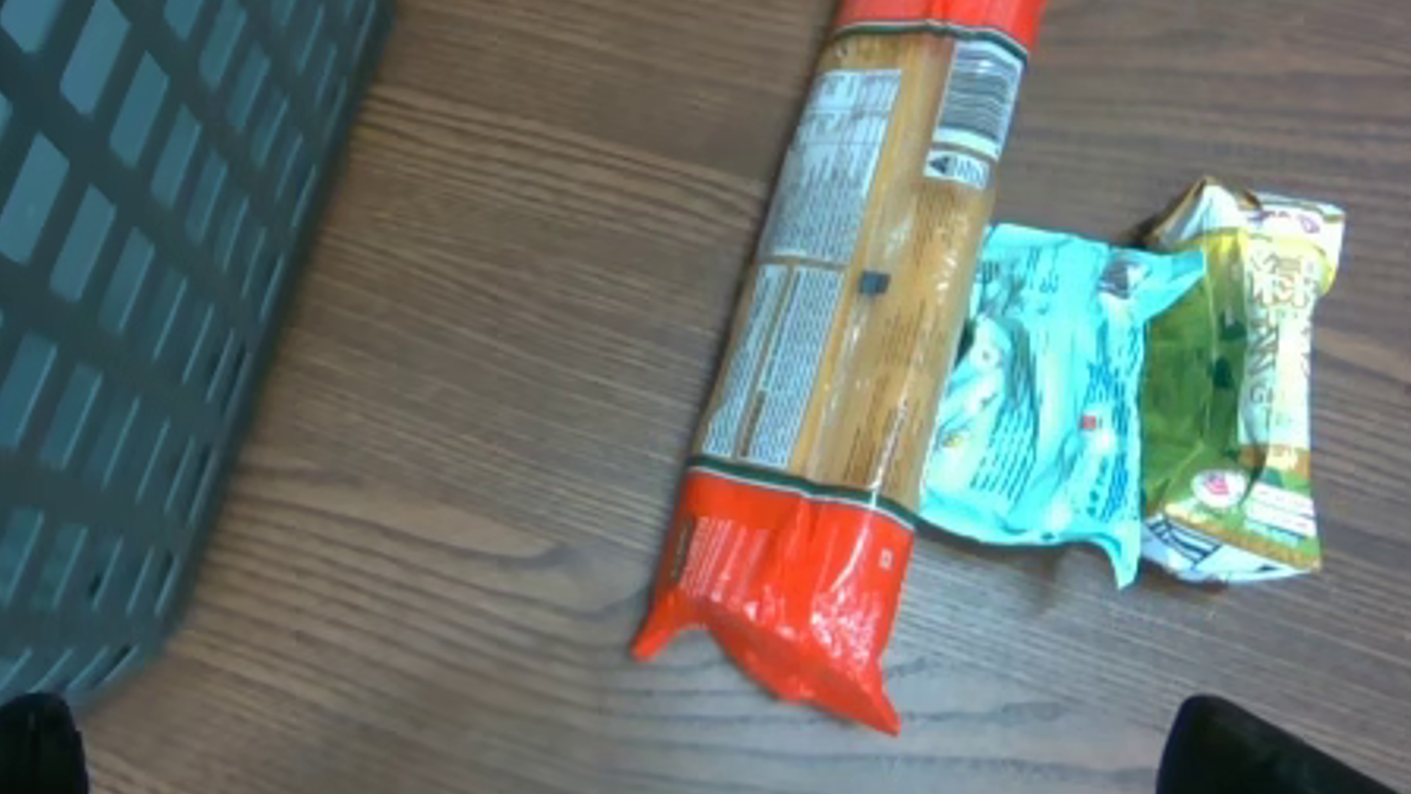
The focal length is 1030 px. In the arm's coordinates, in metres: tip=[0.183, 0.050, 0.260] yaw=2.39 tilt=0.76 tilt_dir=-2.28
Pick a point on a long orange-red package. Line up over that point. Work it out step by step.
Long orange-red package: at (792, 537)
Spot straight below the gripper: (627, 727)
Error right in the picture ≈ 0.053 m
Error up in the picture ≈ 0.058 m
Picture right, in the arm's axes = (cos(yaw), sin(yaw)) = (cos(2.39), sin(2.39)) = (-0.731, 0.683)
Picture up, in the arm's axes = (-sin(yaw), cos(yaw)) = (-0.683, -0.731)
Move = error right · picture right + error up · picture up = 0.053 · (-0.731, 0.683) + 0.058 · (-0.683, -0.731) = (-0.078, -0.006) m
Target = tip + move = (0.183, 0.050) + (-0.078, -0.006) = (0.105, 0.044) m
Distance to move = √((-0.078)² + (-0.006)²) = 0.078 m
Lined up before the move (within 0.02 m)? 0.078 ≥ 0.02, so no
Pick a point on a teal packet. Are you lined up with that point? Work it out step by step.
Teal packet: at (1028, 480)
Spot straight below the gripper: (627, 727)
Error right in the picture ≈ 0.133 m
Error up in the picture ≈ 0.078 m
Picture right, in the arm's axes = (cos(yaw), sin(yaw)) = (cos(2.39), sin(2.39)) = (-0.731, 0.683)
Picture up, in the arm's axes = (-sin(yaw), cos(yaw)) = (-0.683, -0.731)
Move = error right · picture right + error up · picture up = 0.133 · (-0.731, 0.683) + 0.078 · (-0.683, -0.731) = (-0.150, 0.034) m
Target = tip + move = (0.183, 0.050) + (-0.150, 0.034) = (0.033, 0.084) m
Distance to move = √((-0.150)² + 0.034²) = 0.154 m
Lined up (within 0.02 m)? 0.154 ≥ 0.02, so no
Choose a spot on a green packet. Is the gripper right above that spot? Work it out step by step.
Green packet: at (1233, 521)
Spot straight below the gripper: (627, 727)
Error right in the picture ≈ 0.187 m
Error up in the picture ≈ 0.060 m
Picture right, in the arm's axes = (cos(yaw), sin(yaw)) = (cos(2.39), sin(2.39)) = (-0.731, 0.683)
Picture up, in the arm's axes = (-sin(yaw), cos(yaw)) = (-0.683, -0.731)
Move = error right · picture right + error up · picture up = 0.187 · (-0.731, 0.683) + 0.060 · (-0.683, -0.731) = (-0.178, 0.084) m
Target = tip + move = (0.183, 0.050) + (-0.178, 0.084) = (0.005, 0.134) m
Distance to move = √((-0.178)² + 0.084²) = 0.197 m
Lined up (within 0.02 m)? 0.197 ≥ 0.02, so no
